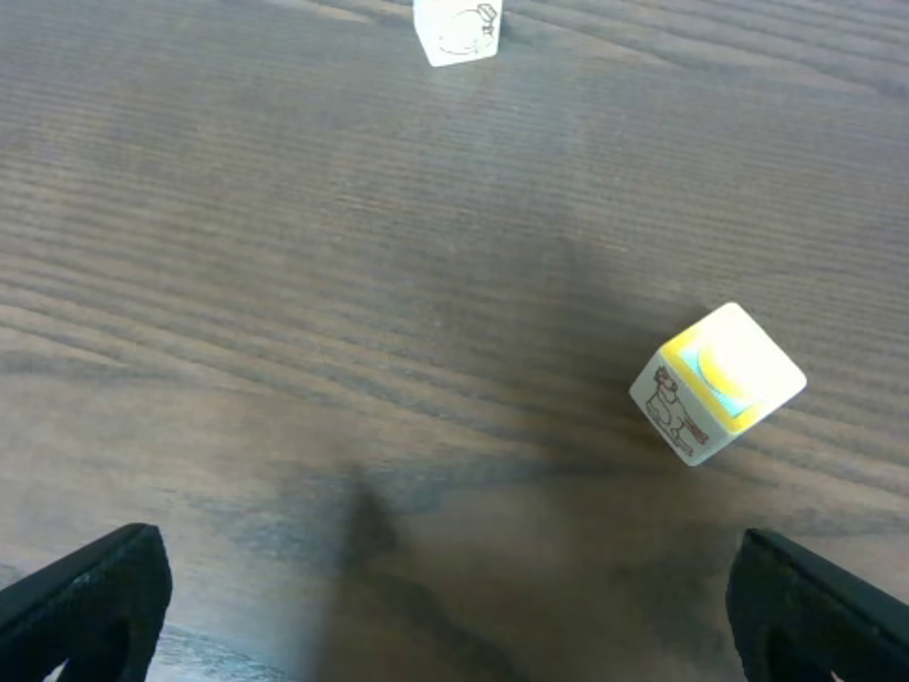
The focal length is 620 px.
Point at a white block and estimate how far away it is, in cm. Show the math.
Pixel: (718, 377)
Endpoints: (655, 425), (770, 339)
Span in the image = √((770 − 655)² + (425 − 339)²) = 144 px
Physical span ≈ 4.1 cm
Depth = focal length × physical span / span in the image = 620 × 4.1 / 144 = 17.7 cm
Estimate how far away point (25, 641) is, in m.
0.065
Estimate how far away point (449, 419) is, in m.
0.191
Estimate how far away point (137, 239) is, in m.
0.219
